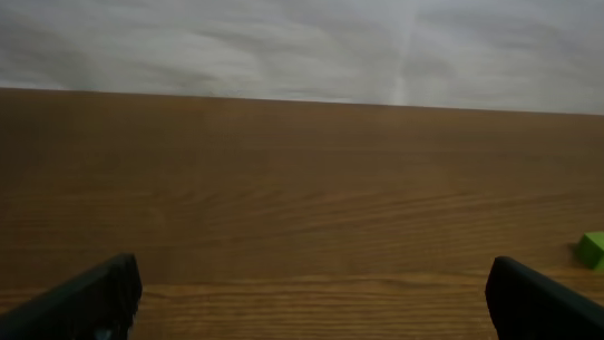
In this picture, the green cube is left of the gripper or right?
right

How far is the green cube from where the picture was taken in inches?
13.7 inches

